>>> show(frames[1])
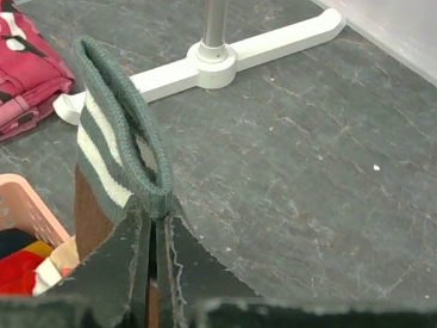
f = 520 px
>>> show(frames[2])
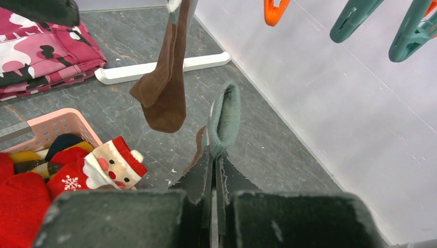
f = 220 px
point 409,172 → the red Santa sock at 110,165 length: 23.4 inches.
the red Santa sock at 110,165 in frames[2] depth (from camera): 12.8 inches.
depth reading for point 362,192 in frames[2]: 22.3 inches.
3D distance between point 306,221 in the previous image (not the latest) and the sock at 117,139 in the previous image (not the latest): 14.5 inches.
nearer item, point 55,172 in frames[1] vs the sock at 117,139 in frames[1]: The sock at 117,139 in frames[1].
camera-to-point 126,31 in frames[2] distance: 24.0 inches.
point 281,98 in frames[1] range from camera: 23.3 inches.
